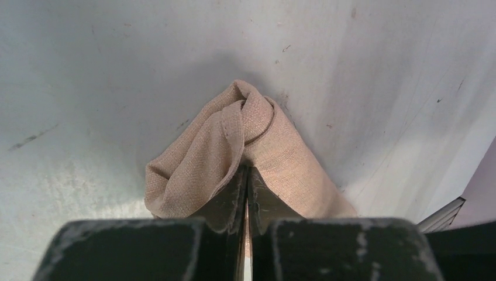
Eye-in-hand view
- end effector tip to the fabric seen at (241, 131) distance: 39 millimetres.
